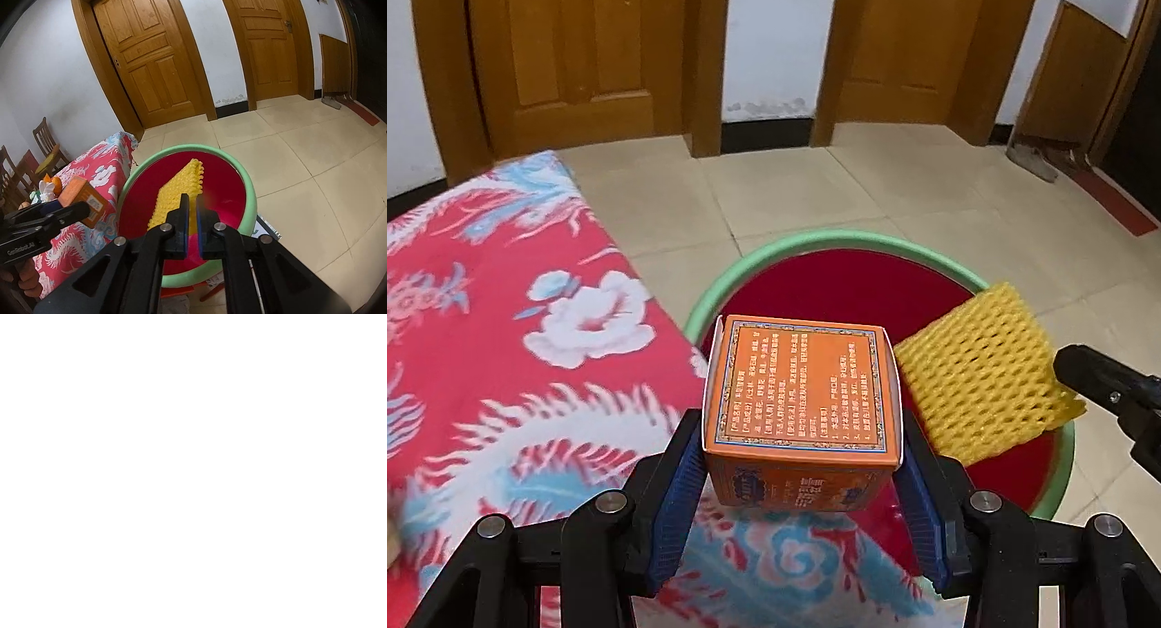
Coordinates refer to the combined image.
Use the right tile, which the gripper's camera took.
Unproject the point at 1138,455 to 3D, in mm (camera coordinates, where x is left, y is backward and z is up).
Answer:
(-122, -98, -49)

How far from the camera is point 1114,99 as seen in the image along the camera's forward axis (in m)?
1.658

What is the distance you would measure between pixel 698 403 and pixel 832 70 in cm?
148.4

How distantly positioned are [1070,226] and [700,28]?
5.178 feet

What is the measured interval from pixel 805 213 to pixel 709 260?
1.148ft

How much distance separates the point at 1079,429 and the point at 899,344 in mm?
916

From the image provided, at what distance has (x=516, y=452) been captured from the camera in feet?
0.517

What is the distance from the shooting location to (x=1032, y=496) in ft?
0.607

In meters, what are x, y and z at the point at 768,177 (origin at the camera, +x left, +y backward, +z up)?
(0.023, -1.362, 0.450)

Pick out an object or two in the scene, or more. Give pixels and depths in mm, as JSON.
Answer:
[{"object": "dark skirting strip", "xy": [768, 134], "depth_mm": 1447}, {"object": "red mat", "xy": [1117, 200], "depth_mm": 1736}]

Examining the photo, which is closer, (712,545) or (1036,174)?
(712,545)

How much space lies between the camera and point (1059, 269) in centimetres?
120.9

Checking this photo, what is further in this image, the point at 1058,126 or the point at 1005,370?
the point at 1058,126

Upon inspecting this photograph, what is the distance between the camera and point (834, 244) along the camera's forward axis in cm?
30.3

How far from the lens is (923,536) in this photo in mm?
73

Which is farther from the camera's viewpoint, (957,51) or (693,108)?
(957,51)

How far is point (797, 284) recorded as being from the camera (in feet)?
1.019

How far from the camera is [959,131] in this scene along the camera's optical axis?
6.108ft
